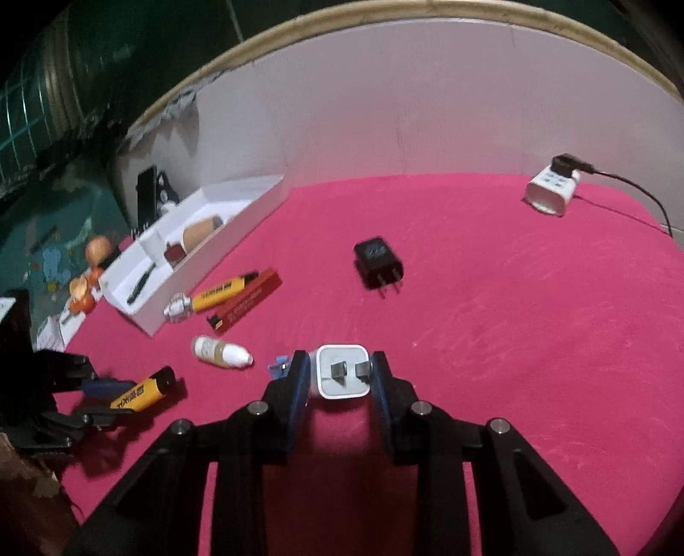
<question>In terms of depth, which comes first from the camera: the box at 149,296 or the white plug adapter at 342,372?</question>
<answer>The white plug adapter is closer to the camera.</answer>
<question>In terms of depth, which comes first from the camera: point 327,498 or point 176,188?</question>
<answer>Point 327,498 is closer to the camera.</answer>
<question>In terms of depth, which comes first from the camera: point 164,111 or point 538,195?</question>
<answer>Point 538,195 is closer to the camera.</answer>
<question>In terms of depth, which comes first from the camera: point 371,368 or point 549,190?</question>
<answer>Point 371,368 is closer to the camera.</answer>
